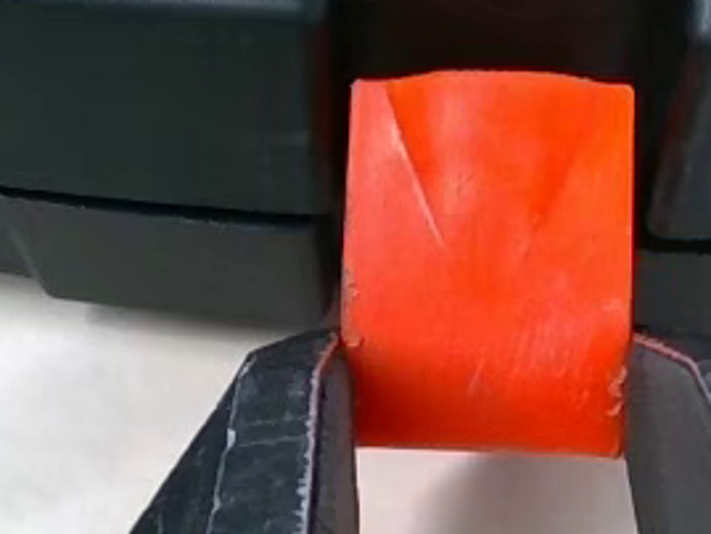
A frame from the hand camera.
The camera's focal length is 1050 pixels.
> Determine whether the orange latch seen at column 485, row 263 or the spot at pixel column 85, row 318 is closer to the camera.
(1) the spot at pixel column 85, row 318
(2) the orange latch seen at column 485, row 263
(2) the orange latch seen at column 485, row 263
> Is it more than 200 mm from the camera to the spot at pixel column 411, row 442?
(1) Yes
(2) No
(2) No
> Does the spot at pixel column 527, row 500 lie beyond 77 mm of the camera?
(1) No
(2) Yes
(2) Yes
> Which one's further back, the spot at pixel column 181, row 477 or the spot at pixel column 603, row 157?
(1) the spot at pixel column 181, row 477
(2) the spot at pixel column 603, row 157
(2) the spot at pixel column 603, row 157
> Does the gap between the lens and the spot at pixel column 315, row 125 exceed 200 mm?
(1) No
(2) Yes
(1) No
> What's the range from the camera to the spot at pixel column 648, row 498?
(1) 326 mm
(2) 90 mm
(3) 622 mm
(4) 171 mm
(2) 90 mm
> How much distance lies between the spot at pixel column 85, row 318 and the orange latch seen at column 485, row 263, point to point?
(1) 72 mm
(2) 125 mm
(1) 72 mm
